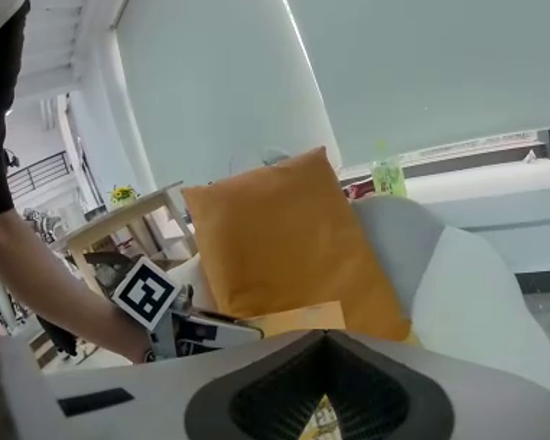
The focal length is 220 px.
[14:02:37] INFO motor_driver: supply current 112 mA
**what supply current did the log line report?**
112 mA

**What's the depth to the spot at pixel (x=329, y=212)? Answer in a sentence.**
The distance from the camera to the spot at pixel (x=329, y=212) is 0.465 meters.

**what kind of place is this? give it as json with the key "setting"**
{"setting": "indoor room with a sofa"}

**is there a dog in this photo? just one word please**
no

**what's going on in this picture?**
a wrist or hand-held camera looks over a grey seat with an orange-brown cushion on it, while someone's arm reaches in from the left near a device with a black and white square marker.

